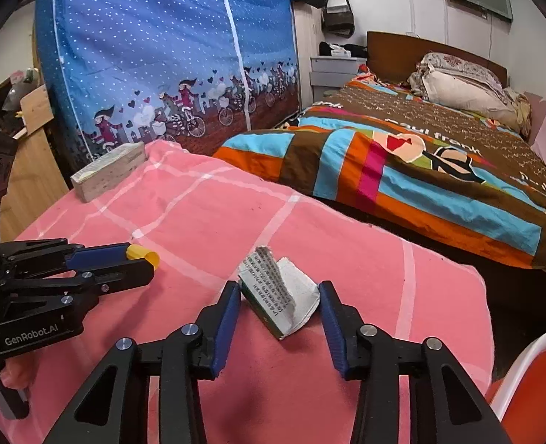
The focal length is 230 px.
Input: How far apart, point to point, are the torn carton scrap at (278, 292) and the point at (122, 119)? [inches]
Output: 32.0 inches.
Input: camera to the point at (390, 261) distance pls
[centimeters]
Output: 13.9 centimeters.
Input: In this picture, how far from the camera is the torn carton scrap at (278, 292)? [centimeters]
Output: 10.7 centimeters.
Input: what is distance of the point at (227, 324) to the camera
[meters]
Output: 0.089 meters.
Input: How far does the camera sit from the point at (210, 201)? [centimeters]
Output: 20.4 centimeters.
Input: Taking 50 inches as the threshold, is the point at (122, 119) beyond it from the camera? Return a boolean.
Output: False
